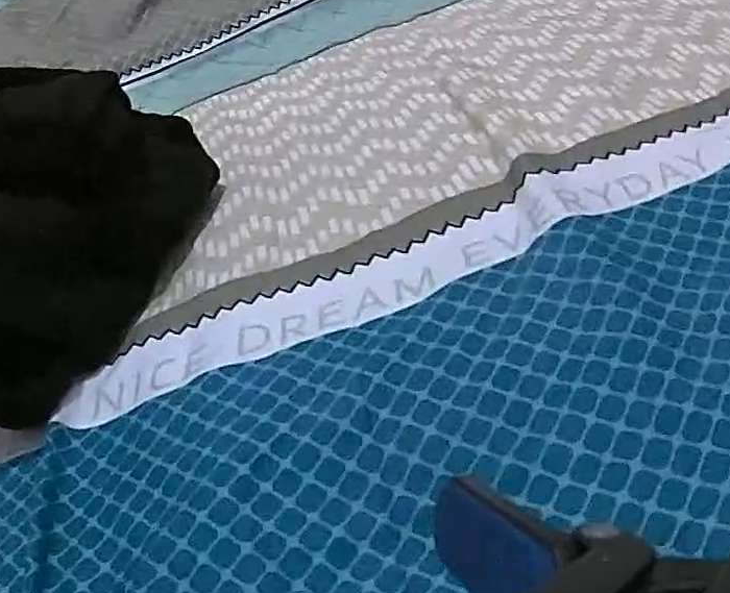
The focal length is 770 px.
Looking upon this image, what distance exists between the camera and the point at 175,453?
0.310 m

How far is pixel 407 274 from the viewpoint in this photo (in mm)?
366

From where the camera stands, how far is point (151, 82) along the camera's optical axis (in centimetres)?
64.9

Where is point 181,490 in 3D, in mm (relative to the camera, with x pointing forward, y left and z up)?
(293, 70, -76)

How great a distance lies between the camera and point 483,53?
0.517 m

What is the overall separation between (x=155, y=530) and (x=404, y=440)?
10.1cm

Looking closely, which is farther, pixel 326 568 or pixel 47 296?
pixel 47 296

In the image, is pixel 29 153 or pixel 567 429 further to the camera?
pixel 29 153

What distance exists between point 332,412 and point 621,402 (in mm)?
112

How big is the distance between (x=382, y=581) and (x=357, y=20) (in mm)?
504

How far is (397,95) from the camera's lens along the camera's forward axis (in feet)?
1.675

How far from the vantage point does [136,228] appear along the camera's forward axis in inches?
16.01

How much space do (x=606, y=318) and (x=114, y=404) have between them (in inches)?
8.91

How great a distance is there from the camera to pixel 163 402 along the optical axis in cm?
34.0

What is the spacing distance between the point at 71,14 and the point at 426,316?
0.588 meters

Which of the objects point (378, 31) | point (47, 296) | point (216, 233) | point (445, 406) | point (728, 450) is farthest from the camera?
point (378, 31)

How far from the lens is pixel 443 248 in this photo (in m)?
0.370

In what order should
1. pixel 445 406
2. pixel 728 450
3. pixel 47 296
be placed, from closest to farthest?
pixel 728 450, pixel 445 406, pixel 47 296

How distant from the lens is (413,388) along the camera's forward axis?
0.302 metres

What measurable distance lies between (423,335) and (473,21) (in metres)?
0.333

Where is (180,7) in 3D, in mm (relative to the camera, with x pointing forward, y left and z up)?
(685, 163, 273)

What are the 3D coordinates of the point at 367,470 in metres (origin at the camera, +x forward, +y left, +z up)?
(0.283, -0.002, -0.063)

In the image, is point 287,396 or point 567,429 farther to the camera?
point 287,396
